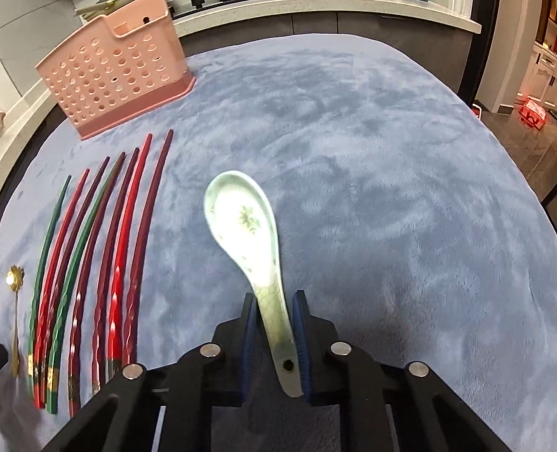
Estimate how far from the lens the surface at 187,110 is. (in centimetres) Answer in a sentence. In this image, the depth of the surface at 187,110 is roughly 23.5 centimetres.
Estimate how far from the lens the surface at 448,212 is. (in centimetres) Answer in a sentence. In this image, the depth of the surface at 448,212 is roughly 13.4 centimetres.
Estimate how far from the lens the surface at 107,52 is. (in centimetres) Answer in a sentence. In this image, the depth of the surface at 107,52 is roughly 18.7 centimetres.
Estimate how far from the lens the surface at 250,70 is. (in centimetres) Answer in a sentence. In this image, the depth of the surface at 250,70 is roughly 26.9 centimetres.
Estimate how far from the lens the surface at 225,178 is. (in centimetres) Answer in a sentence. In this image, the depth of the surface at 225,178 is roughly 15.5 centimetres.
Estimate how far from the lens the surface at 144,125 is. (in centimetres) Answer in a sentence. In this image, the depth of the surface at 144,125 is roughly 24.1 centimetres.
